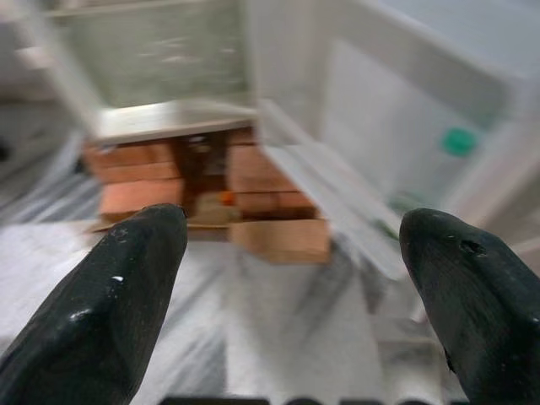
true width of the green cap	3.4 centimetres
